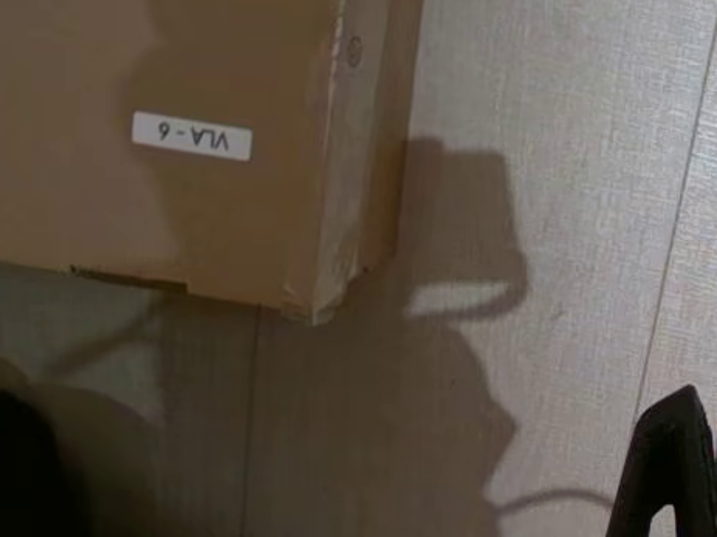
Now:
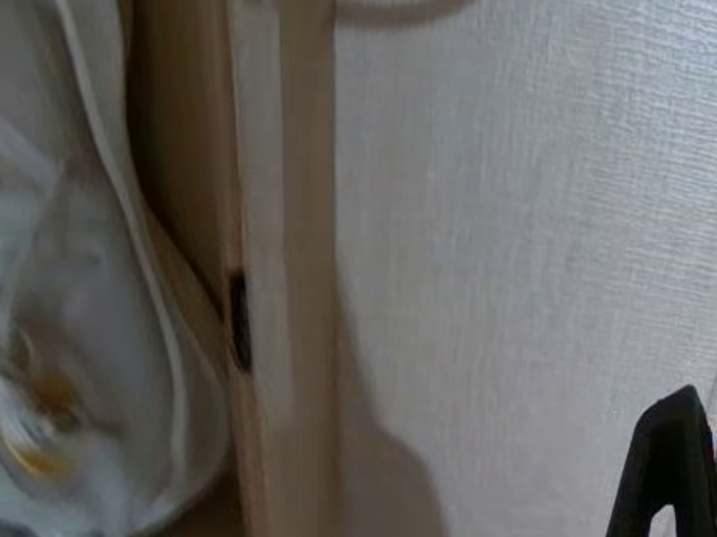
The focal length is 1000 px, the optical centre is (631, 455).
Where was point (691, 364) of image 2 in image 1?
[673, 97]
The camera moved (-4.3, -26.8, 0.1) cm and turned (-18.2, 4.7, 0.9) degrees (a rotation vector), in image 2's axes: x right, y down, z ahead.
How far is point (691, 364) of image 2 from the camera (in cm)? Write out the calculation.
Same point in image 1: (673, 97)
Lens distortion: small
With the camera's turn undone = (673, 97) rotated by (18.2, -4.7, -0.9) degrees = (581, -324)
Shift in y = -324 - 364 = -688 px
Pixels from centre = -324 - 455 = -779 px
Depth = (focal length * move down - pixels from centre * move ahead) / shift = (1000 * (-26.8) - (-779) * 0.1) / (-688) = (-26800 - (-77.9)) / (-688) = -26722.1 / (-688) = 38.8 cm
